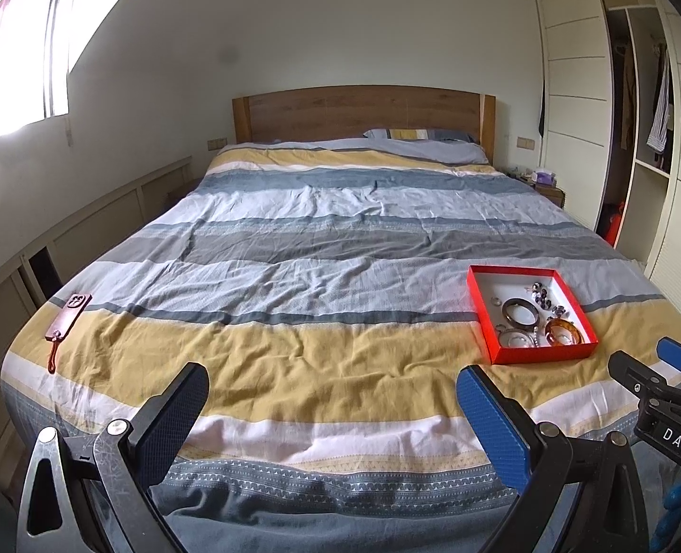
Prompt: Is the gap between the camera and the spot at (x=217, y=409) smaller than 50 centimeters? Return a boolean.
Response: true

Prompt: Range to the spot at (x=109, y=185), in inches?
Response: 46.9 inches

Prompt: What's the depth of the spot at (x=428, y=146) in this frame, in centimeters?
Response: 162.5 centimeters

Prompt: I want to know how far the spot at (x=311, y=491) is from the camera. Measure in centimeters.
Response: 22.3 centimeters

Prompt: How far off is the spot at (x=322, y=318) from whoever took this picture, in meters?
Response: 0.465 meters

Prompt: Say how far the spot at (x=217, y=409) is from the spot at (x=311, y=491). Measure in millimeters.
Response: 167 millimeters

